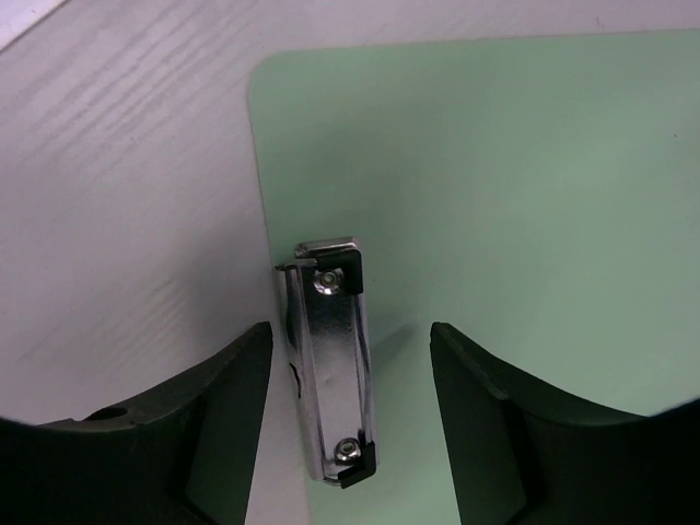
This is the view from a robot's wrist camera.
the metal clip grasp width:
2.8 centimeters.
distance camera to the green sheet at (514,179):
15.7 centimeters.
